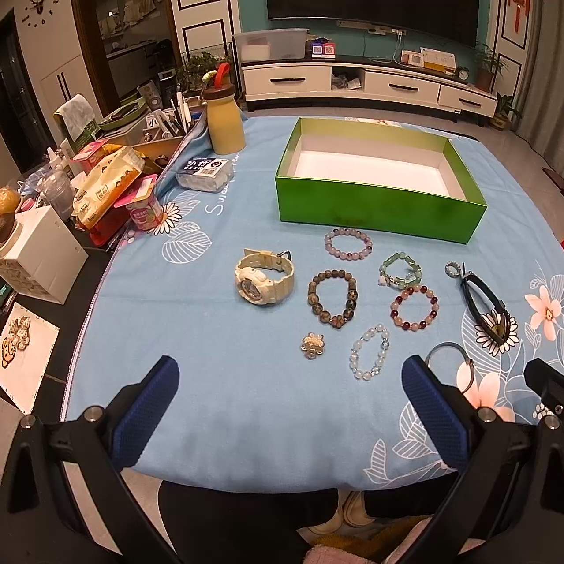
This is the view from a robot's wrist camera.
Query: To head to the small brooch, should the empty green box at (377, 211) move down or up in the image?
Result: Down
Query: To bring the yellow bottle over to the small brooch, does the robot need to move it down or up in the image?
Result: Down
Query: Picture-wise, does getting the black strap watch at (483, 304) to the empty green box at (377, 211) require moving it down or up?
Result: Up
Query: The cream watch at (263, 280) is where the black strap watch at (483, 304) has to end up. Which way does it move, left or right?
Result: Left
